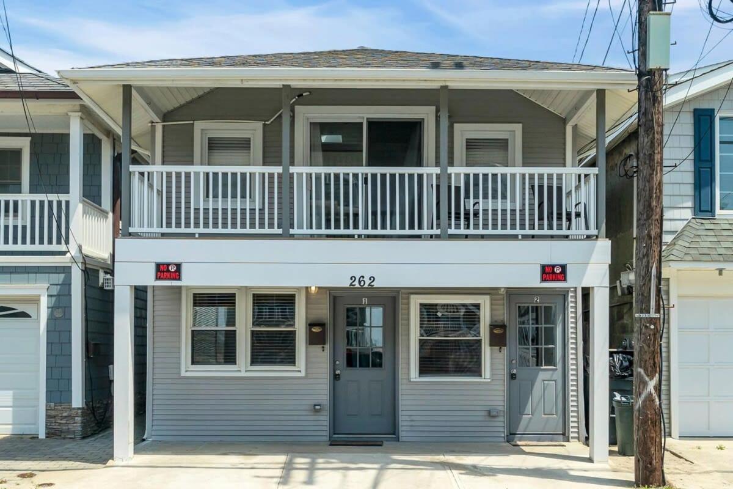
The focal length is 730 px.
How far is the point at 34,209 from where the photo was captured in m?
11.8

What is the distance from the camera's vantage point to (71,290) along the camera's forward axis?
10.9m

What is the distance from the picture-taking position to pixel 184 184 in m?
8.92

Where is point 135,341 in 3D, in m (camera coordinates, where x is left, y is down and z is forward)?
(4.29, 1.81, 13.64)

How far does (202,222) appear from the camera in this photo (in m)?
9.15

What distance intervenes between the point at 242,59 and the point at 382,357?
4688 millimetres

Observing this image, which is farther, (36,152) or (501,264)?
(36,152)

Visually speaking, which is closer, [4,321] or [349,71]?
[349,71]

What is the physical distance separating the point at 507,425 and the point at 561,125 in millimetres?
4455

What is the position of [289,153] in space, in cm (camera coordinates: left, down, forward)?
(106, -125, 1011)

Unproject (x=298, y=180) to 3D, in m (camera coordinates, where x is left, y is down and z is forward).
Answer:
(0.94, -0.88, 10.15)

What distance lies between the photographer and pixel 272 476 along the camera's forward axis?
8.52m

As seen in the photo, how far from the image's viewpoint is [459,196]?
10.4 meters

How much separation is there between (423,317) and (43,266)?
18.7ft

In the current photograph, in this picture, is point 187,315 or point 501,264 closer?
point 501,264

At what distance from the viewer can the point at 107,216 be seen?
479 inches

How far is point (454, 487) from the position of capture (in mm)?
8086

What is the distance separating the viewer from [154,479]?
8.30 m

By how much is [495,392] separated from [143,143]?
22.7 feet

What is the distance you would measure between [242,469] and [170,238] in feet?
9.57

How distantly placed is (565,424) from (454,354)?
187cm
